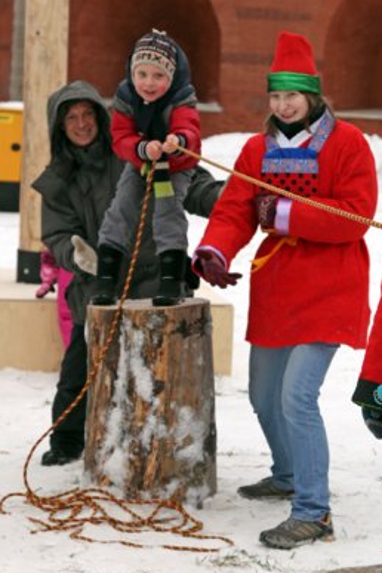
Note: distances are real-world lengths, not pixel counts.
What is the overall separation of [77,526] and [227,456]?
48.2 inches

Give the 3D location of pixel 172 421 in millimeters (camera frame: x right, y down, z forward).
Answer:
(-67, 487, 4834)

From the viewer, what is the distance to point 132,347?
189 inches

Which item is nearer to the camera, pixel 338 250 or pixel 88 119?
pixel 338 250

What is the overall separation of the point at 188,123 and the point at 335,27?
15.0 metres

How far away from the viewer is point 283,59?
440 centimetres

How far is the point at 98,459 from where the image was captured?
494 centimetres

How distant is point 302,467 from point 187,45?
58.4 feet

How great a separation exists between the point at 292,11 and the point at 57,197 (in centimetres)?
1440

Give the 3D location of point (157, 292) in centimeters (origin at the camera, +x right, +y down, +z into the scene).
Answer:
(-13, 2, 518)

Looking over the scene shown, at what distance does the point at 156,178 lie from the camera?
5.05m

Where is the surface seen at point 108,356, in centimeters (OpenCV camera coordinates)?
(-30, 25, 484)

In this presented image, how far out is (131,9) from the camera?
20744 mm

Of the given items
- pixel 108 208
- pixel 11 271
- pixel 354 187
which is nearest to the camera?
pixel 354 187

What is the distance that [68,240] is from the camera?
5.39 m

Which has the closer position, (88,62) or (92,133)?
(92,133)

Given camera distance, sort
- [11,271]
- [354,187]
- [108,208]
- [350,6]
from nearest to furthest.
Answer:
[354,187] < [108,208] < [11,271] < [350,6]

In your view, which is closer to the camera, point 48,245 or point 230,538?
point 230,538

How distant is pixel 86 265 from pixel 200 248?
3.55 ft

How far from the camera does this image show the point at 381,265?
11.1 meters

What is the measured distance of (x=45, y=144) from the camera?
732cm

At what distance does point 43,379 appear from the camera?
22.7 ft

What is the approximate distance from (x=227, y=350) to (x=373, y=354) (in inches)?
161
